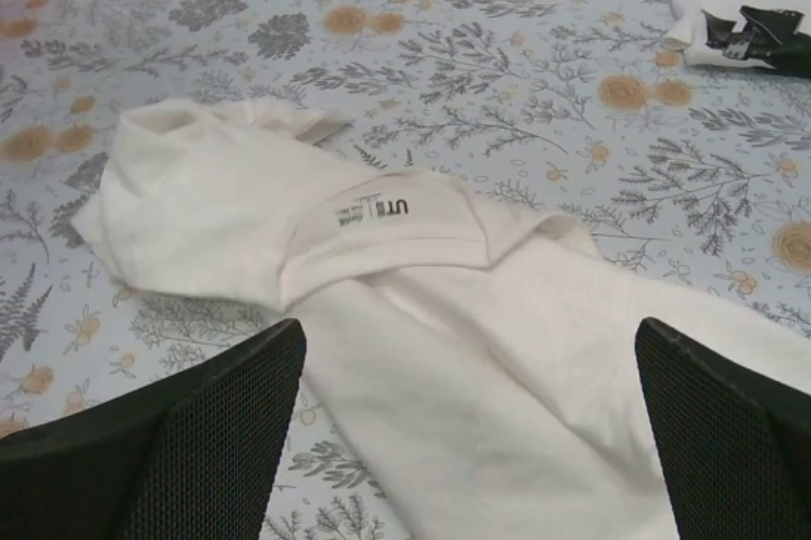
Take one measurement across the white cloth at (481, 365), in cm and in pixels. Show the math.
Physical size ≈ 22.0 cm
Opposite edges: (405, 521), (557, 214)
Apparent size = √((557 − 405)² + (521 − 214)²) = 343 px
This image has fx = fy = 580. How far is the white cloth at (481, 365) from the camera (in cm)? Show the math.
Distance from the camera = focal length × physical size / apparent size = 580 × 22.0 / 343 = 37.2 cm
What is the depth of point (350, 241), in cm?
38.8
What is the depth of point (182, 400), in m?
0.091
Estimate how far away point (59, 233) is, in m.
0.432
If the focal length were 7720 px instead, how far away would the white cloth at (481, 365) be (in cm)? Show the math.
Distance from the camera = focal length × physical size / apparent size = 7720 × 22.0 / 343 = 495.2 cm
